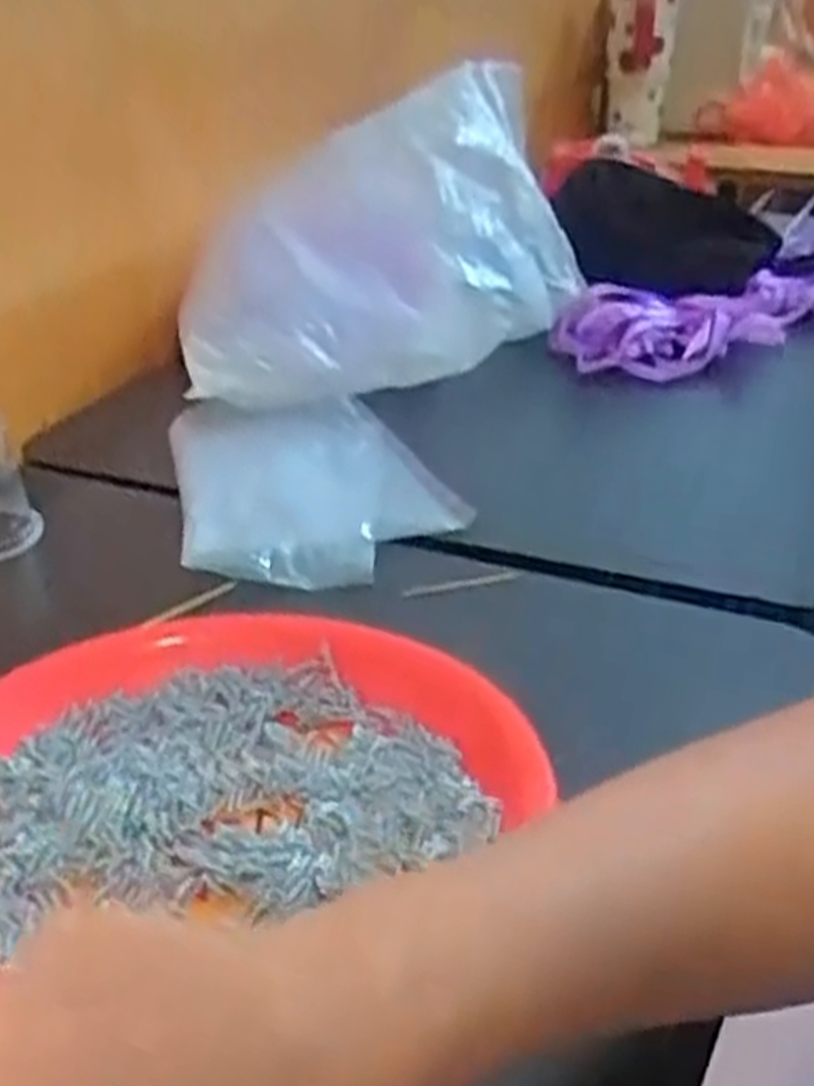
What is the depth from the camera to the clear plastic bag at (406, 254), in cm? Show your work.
Edge pixels: (179, 341), (560, 226)
True span parallel to the image plane ≈ 26.2 cm
Span in pixels = √((560 - 179)² + (341 - 226)²) = 398 px
Focal length ≈ 1220 px
Depth = focal length · true span / span in pixels = 1220 · 26.2 / 398 = 80.3 cm
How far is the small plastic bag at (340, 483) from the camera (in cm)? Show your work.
Edge pixels: (181, 512), (471, 508)
True span parallel to the image plane ≈ 16.1 cm
Span in pixels = √((471 - 181)² + (512 - 508)²) = 290 px
Depth = focal length · true span / span in pixels = 1220 · 16.1 / 290 = 67.7 cm
